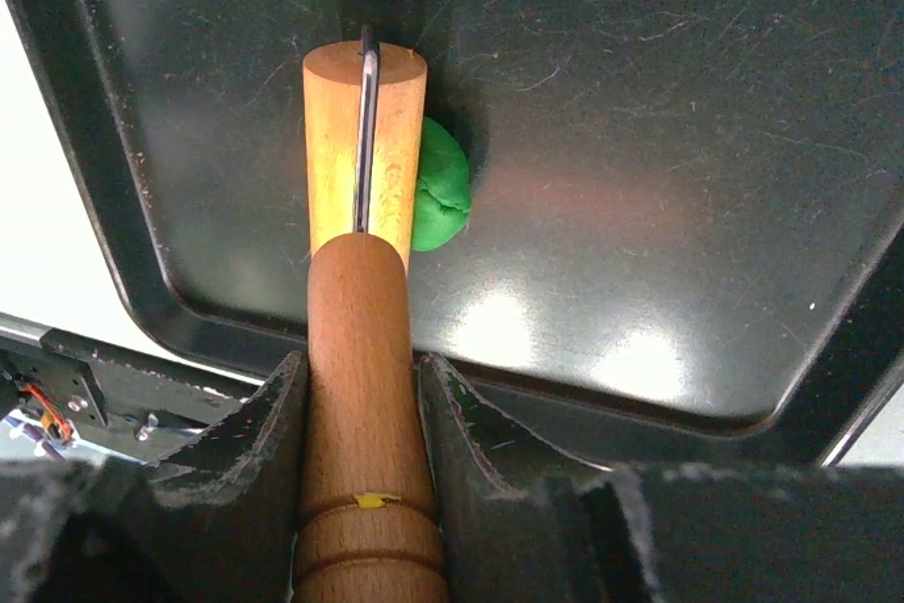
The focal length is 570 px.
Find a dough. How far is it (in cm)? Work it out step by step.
Location: (440, 189)
Edges: (438, 247), (450, 135)
Span in the image = sqrt((450 - 438)^2 + (247 - 135)^2) = 113 px
True span: about 4.2 cm
Distance = focal length * true span / span in the image = 570 * 4.2 / 113 = 21.2 cm
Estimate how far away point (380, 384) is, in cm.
12.4
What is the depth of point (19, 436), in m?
0.520
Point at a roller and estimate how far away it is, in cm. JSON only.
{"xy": [363, 137], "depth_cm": 16.1}
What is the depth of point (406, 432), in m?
0.118
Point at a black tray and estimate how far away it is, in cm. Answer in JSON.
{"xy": [664, 241], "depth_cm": 21.1}
